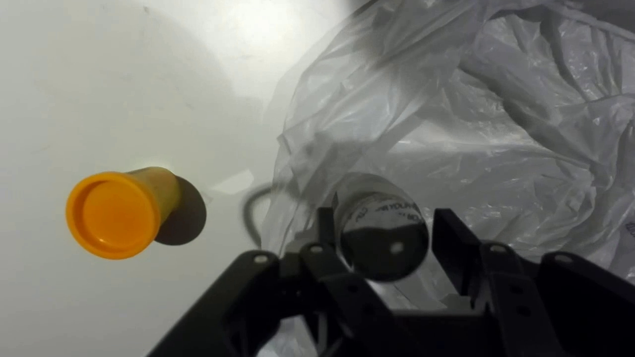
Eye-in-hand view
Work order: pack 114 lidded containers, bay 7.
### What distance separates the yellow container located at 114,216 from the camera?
approx. 8.2 inches

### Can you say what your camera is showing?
A black gripper is at a dark-topped cylindrical container over a crumpled translucent plastic bag, with an orange-topped container standing on a white surface to the left.

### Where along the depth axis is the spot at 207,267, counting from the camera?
approx. 10.7 inches

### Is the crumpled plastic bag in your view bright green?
No, the plastic bag is a translucent whitish colour, not bright green.

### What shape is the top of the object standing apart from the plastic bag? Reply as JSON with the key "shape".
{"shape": "round"}

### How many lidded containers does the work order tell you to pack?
The work order says to pack 114 lidded containers.

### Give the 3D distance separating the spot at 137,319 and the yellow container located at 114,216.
approx. 4.7 inches

